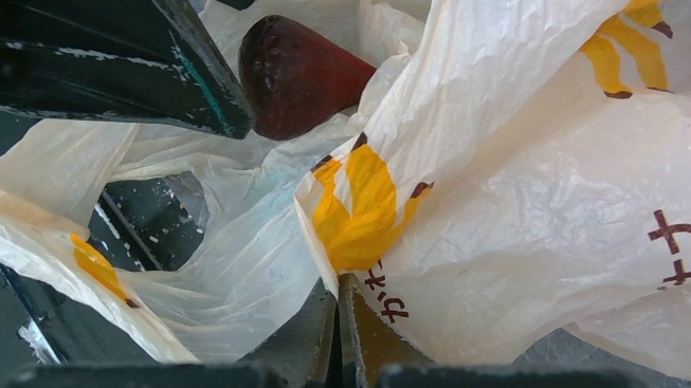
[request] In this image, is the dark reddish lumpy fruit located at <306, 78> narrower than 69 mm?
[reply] Yes.
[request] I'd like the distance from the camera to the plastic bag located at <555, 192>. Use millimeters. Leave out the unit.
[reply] 127
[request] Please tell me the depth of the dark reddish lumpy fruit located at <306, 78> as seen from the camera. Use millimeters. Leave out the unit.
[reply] 182
